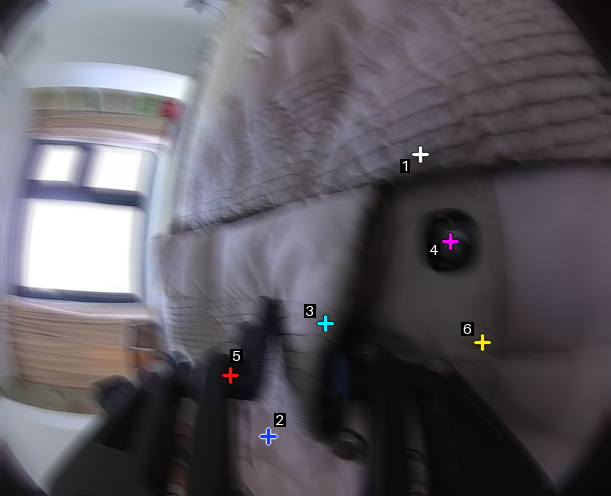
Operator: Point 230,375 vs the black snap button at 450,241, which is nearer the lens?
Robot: point 230,375
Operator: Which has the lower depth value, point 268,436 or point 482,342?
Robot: point 482,342
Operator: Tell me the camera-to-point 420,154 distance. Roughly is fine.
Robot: around 9 cm
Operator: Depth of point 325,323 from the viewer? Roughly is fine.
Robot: around 10 cm
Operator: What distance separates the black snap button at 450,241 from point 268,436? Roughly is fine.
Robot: around 23 cm
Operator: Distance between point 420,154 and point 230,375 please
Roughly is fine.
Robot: around 11 cm
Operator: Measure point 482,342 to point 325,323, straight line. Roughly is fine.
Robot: around 7 cm
